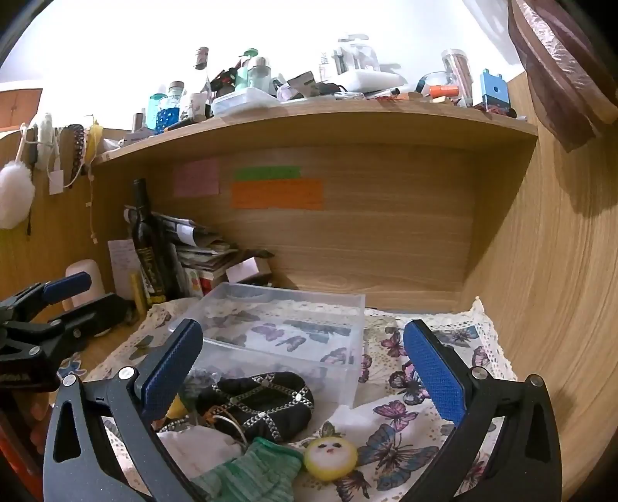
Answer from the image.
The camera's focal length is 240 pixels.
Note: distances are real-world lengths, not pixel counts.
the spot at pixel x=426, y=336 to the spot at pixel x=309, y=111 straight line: 9.4 inches
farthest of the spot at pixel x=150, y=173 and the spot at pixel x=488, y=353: the spot at pixel x=150, y=173
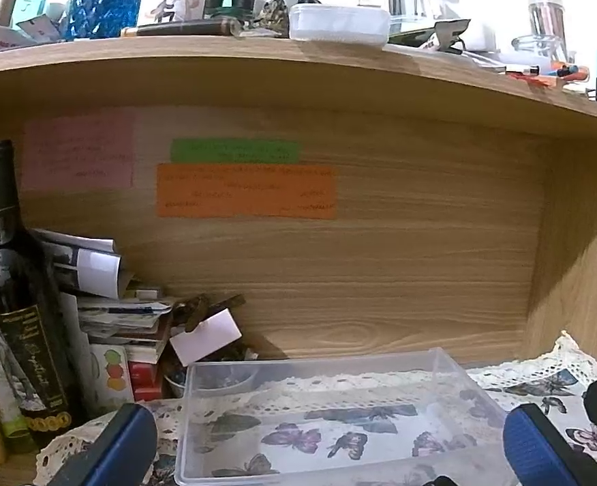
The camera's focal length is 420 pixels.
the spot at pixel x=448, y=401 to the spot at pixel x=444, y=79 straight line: 12.2 inches
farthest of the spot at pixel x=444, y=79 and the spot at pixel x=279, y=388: the spot at pixel x=279, y=388
